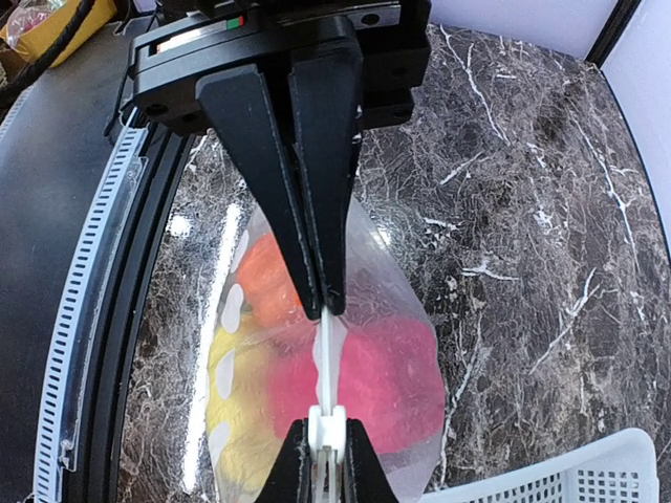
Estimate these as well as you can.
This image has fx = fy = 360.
For this photo, is the spot at pixel x=628, y=187 or the spot at pixel x=254, y=183 closer to the camera? spot at pixel x=254, y=183
How much distance separates the camera from the spot at pixel x=635, y=191, in inches? Roughly is fine. 16
Report the point-to-point distance between the spot at pixel x=285, y=174 and the spot at pixel x=628, y=187. I need it in inches. Roughly is fine. 23
Work out how far the spot at pixel x=198, y=430 is from the spot at pixel x=635, y=191. I need it in inches. Roughly is fine. 26
Give me the depth of the spot at pixel x=198, y=430. I need it in inches. Roughly is fine. 12
What's the depth to the spot at pixel x=285, y=174, in inches? Roughly is fine. 4
What is the depth value of the spot at pixel x=484, y=428, in inches? Roughly is fine. 12
